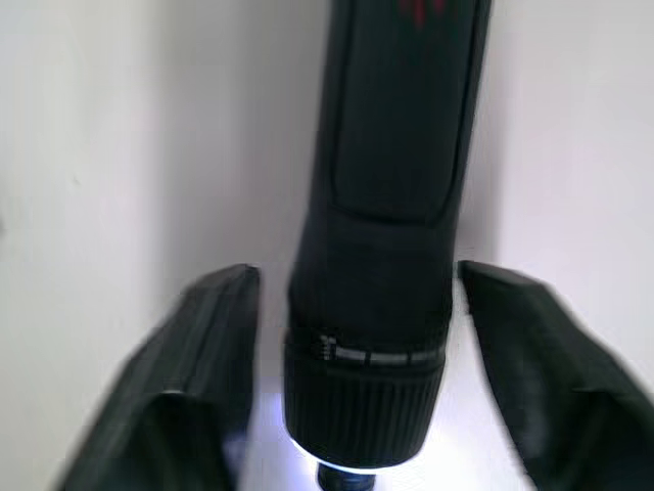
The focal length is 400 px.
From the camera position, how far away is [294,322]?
8.9cm

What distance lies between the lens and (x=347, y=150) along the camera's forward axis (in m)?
0.081

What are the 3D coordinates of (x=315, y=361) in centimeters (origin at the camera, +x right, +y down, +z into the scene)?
(-0.3, 2.5, 8.6)

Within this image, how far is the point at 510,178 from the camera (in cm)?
11.2

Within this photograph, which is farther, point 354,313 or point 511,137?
point 511,137

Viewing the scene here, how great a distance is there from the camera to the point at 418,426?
0.091 m

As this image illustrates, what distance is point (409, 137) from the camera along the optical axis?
0.079 meters

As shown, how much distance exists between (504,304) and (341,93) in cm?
5.3

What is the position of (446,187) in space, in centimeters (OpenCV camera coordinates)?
(2.4, -1.1, 8.3)

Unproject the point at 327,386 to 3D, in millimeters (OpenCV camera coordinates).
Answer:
(0, 30, 86)

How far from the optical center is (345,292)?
84 millimetres

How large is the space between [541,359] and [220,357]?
0.053 m

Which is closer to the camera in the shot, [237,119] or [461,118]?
[461,118]

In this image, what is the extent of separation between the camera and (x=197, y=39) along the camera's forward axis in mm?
117

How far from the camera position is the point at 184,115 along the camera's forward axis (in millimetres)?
120

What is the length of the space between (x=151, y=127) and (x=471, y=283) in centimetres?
10.2

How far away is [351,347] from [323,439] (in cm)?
2.4

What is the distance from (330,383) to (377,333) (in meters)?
0.015

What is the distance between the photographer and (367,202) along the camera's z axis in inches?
3.21
